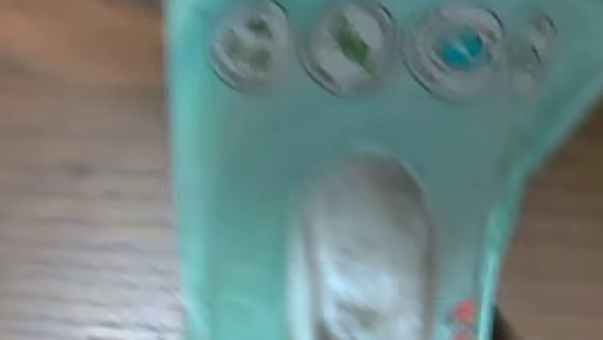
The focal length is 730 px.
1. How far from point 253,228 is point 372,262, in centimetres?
1.9 cm
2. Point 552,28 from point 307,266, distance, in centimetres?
5.5 cm
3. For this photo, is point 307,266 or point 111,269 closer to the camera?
point 307,266
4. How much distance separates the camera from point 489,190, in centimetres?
11.7 cm
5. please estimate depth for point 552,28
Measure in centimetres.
11.8 cm
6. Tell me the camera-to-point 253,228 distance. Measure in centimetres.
11.4 cm
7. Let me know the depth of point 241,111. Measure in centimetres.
11.5 cm
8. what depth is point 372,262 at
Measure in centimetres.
11.3 cm
